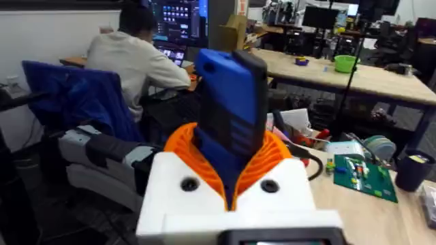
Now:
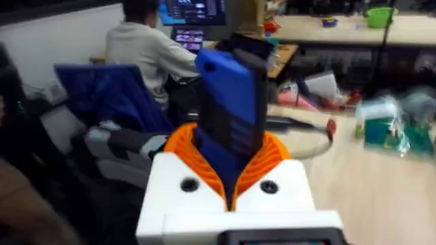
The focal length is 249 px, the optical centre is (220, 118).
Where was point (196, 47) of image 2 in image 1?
[178, 64]
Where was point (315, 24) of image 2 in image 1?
[288, 61]
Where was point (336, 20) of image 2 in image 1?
[307, 60]
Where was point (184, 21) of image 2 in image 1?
[167, 38]
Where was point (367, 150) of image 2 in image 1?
[337, 183]
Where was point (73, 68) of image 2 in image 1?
[45, 66]
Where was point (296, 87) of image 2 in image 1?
[272, 116]
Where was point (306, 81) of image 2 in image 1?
[281, 111]
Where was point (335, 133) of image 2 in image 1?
[308, 164]
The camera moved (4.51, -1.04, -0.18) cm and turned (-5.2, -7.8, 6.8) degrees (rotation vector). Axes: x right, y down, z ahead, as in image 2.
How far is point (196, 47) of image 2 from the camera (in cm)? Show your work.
Same point in image 1: (178, 64)
Lens distortion: small
With the camera's turn undone = (178, 64) rotated by (5.2, 7.8, -6.8) degrees = (204, 44)
Parallax in x = 204 - 196 = 8 px, too small to triangulate
Depth: about 190.4 cm
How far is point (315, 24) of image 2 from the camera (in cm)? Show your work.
Same point in image 1: (288, 61)
Lens distortion: small
With the camera's turn undone = (288, 61) rotated by (5.2, 7.8, -6.8) degrees = (319, 23)
Parallax in x = 319 - 315 = 4 px, too small to triangulate
Depth: about 238.5 cm
